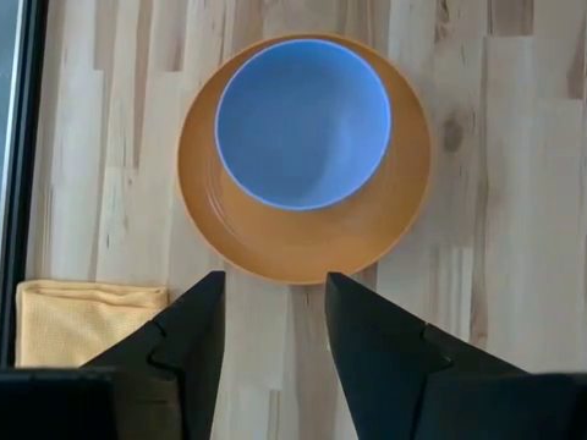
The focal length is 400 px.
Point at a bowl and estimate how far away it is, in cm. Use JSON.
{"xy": [301, 124], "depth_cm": 38.7}
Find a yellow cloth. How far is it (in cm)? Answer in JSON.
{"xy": [78, 317], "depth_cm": 43.8}
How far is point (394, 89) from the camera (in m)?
0.40
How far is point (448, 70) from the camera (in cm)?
39.8
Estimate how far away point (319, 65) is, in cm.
35.6
